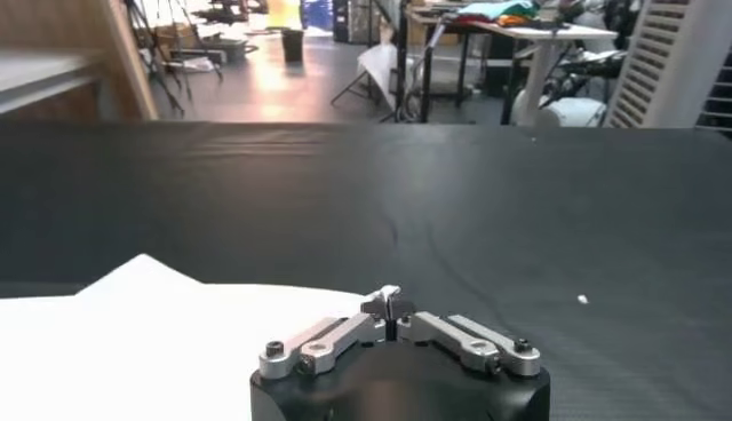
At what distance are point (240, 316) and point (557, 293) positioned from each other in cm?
20.0

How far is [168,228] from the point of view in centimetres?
30.2

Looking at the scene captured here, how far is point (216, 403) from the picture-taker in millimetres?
180

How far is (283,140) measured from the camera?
45.0 cm

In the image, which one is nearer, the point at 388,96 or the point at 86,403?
the point at 86,403

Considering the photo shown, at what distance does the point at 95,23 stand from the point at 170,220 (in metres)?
1.157

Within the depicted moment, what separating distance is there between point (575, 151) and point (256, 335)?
39.7 cm

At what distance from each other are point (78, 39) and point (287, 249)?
128.9cm

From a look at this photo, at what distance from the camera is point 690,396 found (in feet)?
0.605

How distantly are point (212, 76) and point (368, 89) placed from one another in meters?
1.895

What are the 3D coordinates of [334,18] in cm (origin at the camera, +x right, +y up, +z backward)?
(-52.0, 306.7, -581.1)

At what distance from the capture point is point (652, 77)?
97.1 centimetres

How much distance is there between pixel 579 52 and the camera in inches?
67.81

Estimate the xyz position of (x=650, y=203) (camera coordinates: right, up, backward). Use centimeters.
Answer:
(25.5, 1.2, -33.6)

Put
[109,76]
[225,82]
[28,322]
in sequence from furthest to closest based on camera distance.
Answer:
[225,82], [109,76], [28,322]

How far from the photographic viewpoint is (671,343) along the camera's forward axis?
0.210 meters

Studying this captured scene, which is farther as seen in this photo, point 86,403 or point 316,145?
point 316,145

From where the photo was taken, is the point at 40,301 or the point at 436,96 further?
the point at 436,96

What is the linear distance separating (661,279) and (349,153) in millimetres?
298

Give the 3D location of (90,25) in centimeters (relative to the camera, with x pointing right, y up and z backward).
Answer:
(-81.6, 56.2, -109.7)

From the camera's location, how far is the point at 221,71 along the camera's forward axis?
430.3cm

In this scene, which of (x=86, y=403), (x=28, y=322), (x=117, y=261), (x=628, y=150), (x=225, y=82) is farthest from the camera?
(x=225, y=82)

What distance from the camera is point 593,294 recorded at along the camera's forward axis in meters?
0.241
